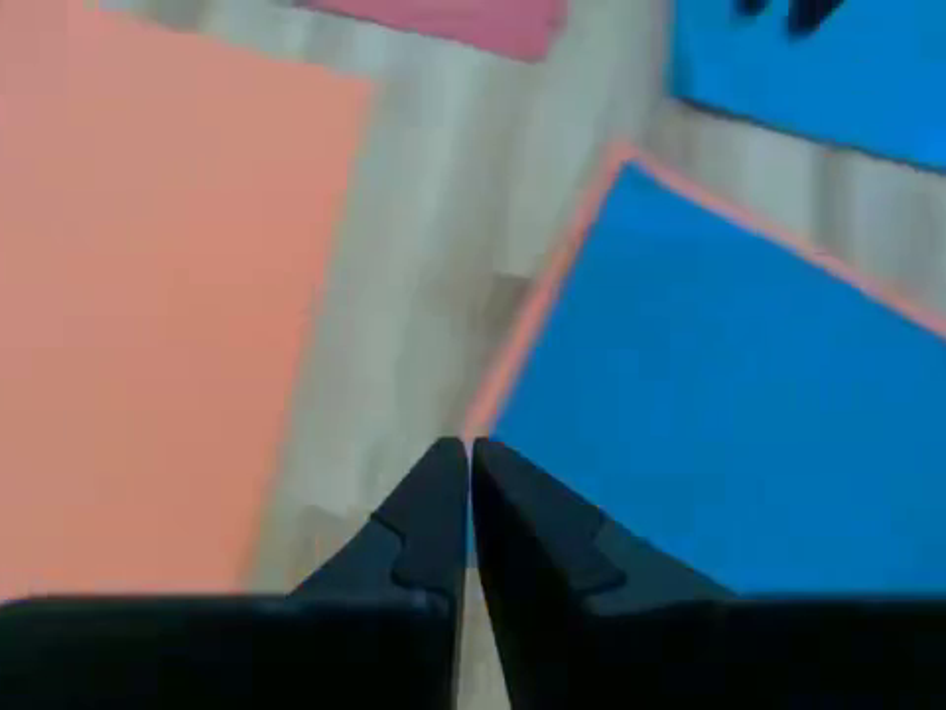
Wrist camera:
The straight-line distance between the gripper tips and the blue sheet at <801, 442> is 28.3 centimetres.
